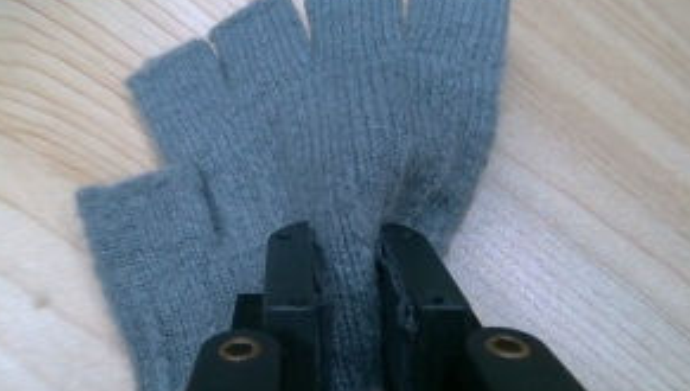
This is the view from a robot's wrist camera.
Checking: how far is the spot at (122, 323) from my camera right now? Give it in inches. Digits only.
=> 4.3
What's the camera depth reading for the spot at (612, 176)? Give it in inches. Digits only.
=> 5.7
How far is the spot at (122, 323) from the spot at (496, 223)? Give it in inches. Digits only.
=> 3.8
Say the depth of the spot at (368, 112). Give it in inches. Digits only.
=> 4.7
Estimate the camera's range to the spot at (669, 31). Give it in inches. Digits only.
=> 6.4
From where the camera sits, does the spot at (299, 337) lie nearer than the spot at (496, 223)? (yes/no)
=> Yes.
